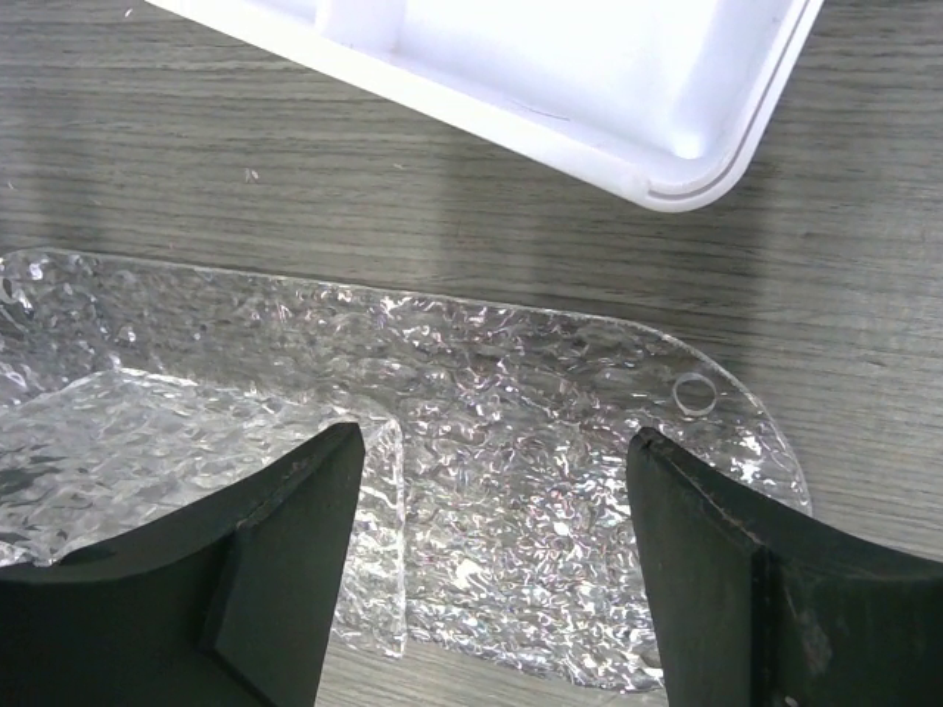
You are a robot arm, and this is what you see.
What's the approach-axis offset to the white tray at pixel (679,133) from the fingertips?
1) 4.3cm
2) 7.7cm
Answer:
1) 4.3cm
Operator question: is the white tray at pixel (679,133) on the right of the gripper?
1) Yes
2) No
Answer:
1) Yes
